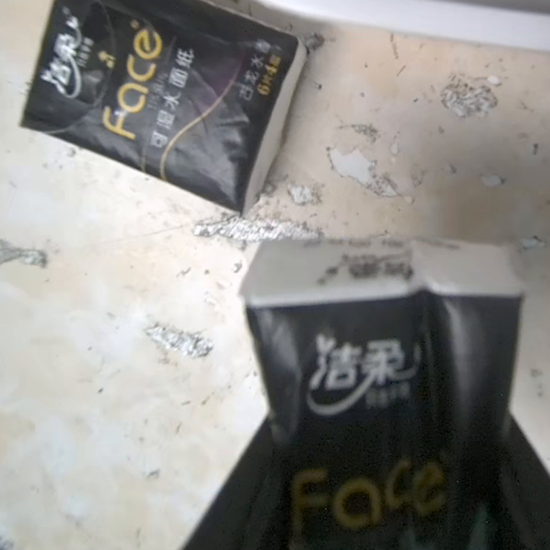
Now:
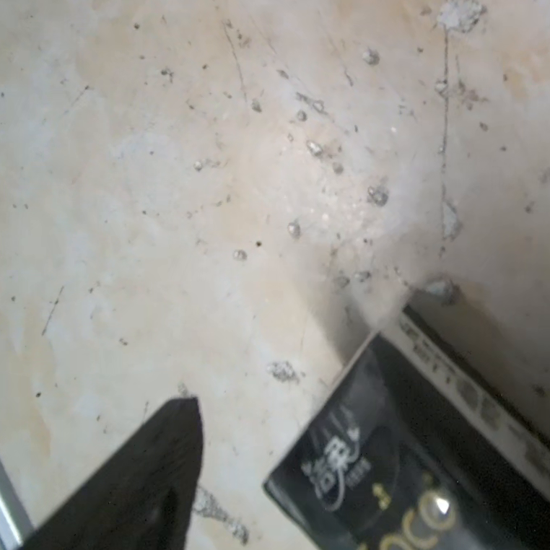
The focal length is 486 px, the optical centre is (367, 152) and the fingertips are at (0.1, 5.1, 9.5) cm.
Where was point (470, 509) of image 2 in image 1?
[170, 30]
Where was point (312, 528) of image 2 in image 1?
[66, 124]
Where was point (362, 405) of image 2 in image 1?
out of view
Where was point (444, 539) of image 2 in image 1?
[159, 61]
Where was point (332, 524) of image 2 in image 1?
[79, 109]
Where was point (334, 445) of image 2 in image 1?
[61, 40]
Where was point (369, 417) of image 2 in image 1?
[81, 4]
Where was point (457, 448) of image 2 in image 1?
out of view
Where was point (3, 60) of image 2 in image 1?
out of view
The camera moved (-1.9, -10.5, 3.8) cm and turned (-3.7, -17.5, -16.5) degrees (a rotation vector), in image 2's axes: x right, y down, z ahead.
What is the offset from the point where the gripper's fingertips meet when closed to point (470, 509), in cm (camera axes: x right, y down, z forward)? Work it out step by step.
In image 1: (170, 30)
Lens distortion: small
With the camera's turn undone = (170, 30) rotated by (3.7, 17.5, 16.5) degrees = (368, -24)
Parallax in y = -24 - 509 = -533 px
Pixels from centre = -24 - 152 = -176 px
Depth = (focal length × move down - pixels from centre × move ahead) / parallax = (486 × (-10.5) - (-176) × 3.8) / (-533) = (-5103 - (-668.8)) / (-533) = -4434.2 / (-533) = 8.3 cm
Right of the camera ≈ 1.7 cm
Down from the camera ≈ 5.7 cm
From the fingertips = (right, down, depth) - fingertips = (1.7, 5.7, 8.3) - (0.1, 5.1, 9.5) = (1.6, 0.6, -1.2) cm
Would the fingertips close on that exact spot? yes
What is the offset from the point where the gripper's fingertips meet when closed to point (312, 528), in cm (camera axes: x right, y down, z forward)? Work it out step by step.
In image 1: (66, 124)
Lens distortion: small
With the camera's turn undone = (66, 124) rotated by (3.7, 17.5, 16.5) degrees = (261, 42)
Parallax in y = 42 - 528 = -486 px
Pixels from centre = 42 - 152 = -110 px
Depth = (focal length × move down - pixels from centre × move ahead) / parallax = (486 × (-10.5) - (-110) × 3.8) / (-486) = (-5103 - (-418)) / (-486) = -4685 / (-486) = 9.6 cm
Right of the camera ≈ -1.1 cm
Down from the camera ≈ 7.0 cm
From the fingertips = (right, down, depth) - fingertips = (-1.1, 7.0, 9.6) - (0.1, 5.1, 9.5) = (-1.2, 1.9, 0.1) cm
Would the fingertips close on that exact spot? maybe
